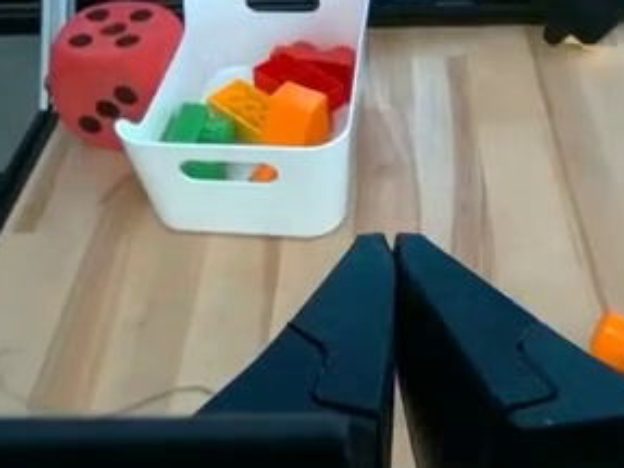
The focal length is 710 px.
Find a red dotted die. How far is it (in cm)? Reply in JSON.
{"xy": [114, 57], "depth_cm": 46.4}
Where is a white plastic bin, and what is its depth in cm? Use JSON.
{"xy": [246, 168], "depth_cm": 42.1}
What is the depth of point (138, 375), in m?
0.377
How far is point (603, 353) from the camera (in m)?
0.356
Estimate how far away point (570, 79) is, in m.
0.550
